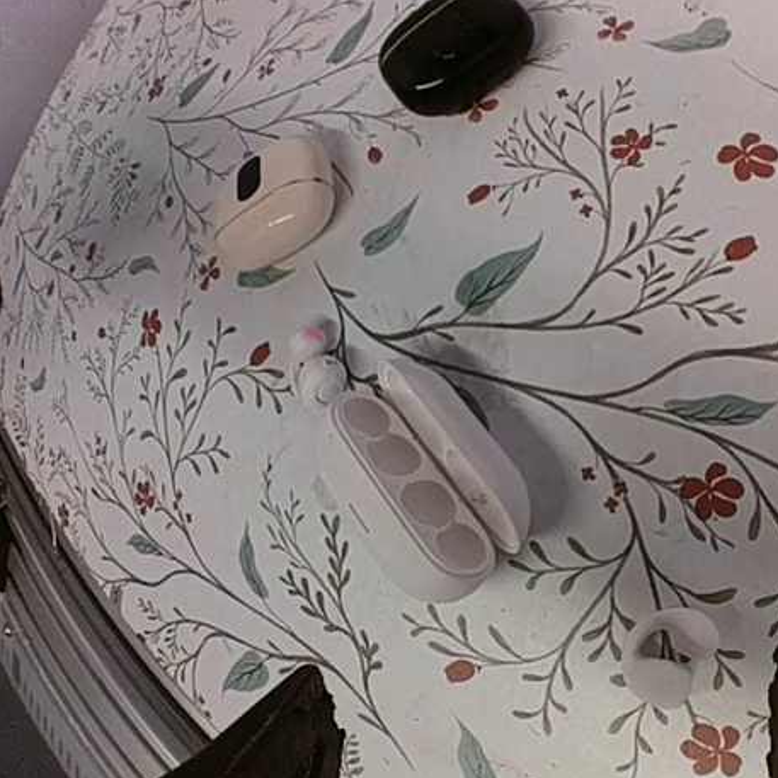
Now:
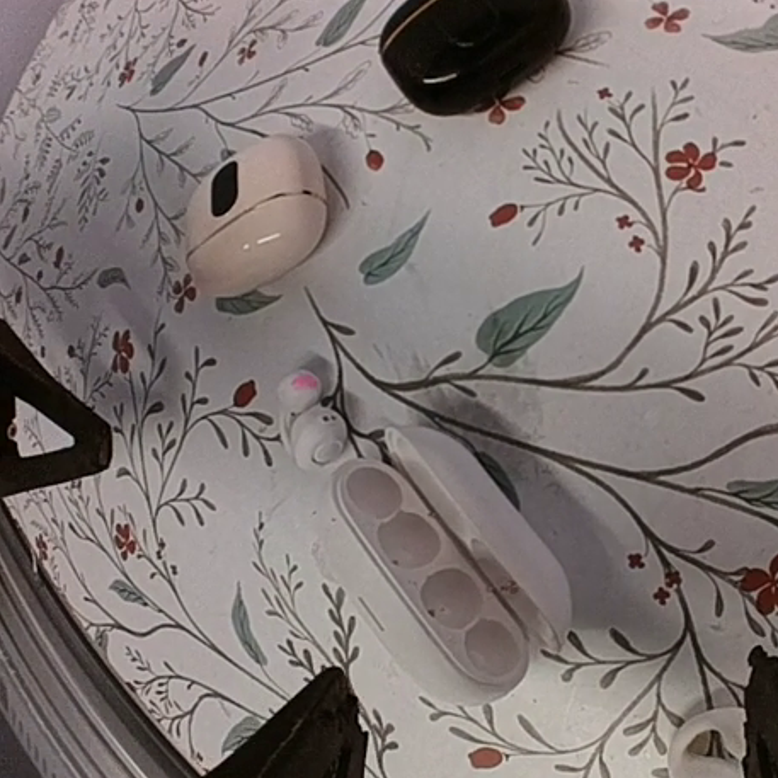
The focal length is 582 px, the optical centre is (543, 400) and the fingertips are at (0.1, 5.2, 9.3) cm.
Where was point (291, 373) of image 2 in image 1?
[301, 329]
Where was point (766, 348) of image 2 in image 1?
[695, 288]
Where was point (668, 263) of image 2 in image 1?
[611, 224]
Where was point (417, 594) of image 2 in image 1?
[399, 496]
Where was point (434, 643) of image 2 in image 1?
[411, 537]
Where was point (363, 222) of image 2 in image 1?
[365, 205]
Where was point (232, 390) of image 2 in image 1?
[249, 352]
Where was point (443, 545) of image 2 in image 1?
[423, 462]
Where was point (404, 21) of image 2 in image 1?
[398, 39]
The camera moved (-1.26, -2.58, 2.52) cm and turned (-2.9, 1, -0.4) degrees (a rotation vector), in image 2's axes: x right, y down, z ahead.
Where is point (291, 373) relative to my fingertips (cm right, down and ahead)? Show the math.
Same point in image 1: (301, 329)
Lens distortion: large, but it has little effect on this depth
Corrected for the turn = (301, 329) rotated by (2.9, -1, 0.4) degrees = (288, 296)
Disparity in y = 296 - 373 = -77 px
Pixels from centre = 296 - 400 = -104 px
Depth = (focal length * move down - pixels from centre * move ahead) / disparity = (582 * (-2.58) - (-104) * 2.52) / (-77) = (-1501.56 - (-262.08)) / (-77) = -1239.48 / (-77) = 16.1 cm
Right of the camera ~ -7.5 cm
Down from the camera ~ -0.8 cm
Offset = (right, down, depth) - fingertips = (-7.5, -0.8, 16.1) - (0.1, 5.2, 9.3) = (-7.6, -6.0, 6.8) cm
Would the fingertips close on that exact spot? no
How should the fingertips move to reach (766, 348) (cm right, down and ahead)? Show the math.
Same point in image 1: (695, 288)
Lens distortion: small
Corrected for the turn = (695, 288) rotated by (2.9, -1, 0.4) degrees = (687, 259)
Disparity in y = 259 - 348 = -89 px
Pixels from centre = 259 - 400 = -141 px
Depth = (focal length * move down - pixels from centre * move ahead) / disparity = (582 * (-2.58) - (-141) * 2.52) / (-89) = (-1501.56 - (-355.32)) / (-89) = -1146.24 / (-89) = 12.9 cm
Right of the camera ~ 5.2 cm
Down from the camera ~ -1.2 cm
Offset = (right, down, depth) - fingertips = (5.2, -1.2, 12.9) - (0.1, 5.2, 9.3) = (5.1, -6.4, 3.6) cm
Would the fingertips close on that exact spot? no
